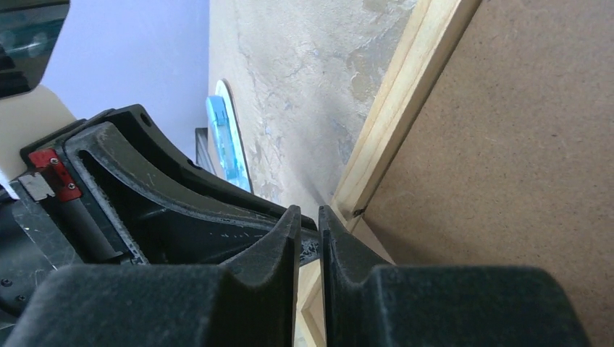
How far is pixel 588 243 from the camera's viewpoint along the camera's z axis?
7.4 cm

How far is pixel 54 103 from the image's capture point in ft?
0.465

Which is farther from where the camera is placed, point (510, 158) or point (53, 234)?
point (53, 234)

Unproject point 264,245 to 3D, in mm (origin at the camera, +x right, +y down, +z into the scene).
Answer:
(-14, 20, 94)

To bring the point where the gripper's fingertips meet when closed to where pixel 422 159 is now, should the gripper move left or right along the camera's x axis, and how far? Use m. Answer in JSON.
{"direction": "right", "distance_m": 0.041}

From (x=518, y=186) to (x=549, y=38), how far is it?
37mm

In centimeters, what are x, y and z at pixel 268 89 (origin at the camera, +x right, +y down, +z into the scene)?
(-3.5, -7.0, 24.4)

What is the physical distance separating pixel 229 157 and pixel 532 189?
0.998ft

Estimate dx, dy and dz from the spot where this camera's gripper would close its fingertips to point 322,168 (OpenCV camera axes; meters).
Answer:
(0.008, -0.021, 0.043)

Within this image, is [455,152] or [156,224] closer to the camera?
[455,152]

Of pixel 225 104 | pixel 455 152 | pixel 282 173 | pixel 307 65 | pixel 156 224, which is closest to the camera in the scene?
pixel 455 152

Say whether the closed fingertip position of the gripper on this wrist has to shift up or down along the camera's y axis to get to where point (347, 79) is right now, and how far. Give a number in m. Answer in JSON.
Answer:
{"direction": "up", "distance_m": 0.064}

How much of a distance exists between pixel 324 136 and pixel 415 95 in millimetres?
85

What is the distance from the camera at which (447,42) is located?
93mm

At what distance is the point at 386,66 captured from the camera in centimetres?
13.1

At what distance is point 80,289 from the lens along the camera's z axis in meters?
0.032

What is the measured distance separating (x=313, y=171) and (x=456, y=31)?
0.126 metres

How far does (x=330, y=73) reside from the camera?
167 millimetres

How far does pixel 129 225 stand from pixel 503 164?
0.435 ft

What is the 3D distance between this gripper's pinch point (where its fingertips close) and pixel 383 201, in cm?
3.5

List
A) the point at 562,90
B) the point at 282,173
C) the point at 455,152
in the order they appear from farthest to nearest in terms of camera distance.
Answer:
the point at 282,173 > the point at 455,152 > the point at 562,90

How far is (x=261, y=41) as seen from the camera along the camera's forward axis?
9.50 inches

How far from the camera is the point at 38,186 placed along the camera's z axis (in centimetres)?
10.4

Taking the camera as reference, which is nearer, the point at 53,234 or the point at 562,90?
the point at 562,90

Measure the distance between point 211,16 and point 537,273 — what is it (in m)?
0.397

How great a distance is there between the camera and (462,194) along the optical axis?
0.102 m

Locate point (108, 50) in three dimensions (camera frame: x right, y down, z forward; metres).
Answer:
(-0.246, -0.155, 0.374)
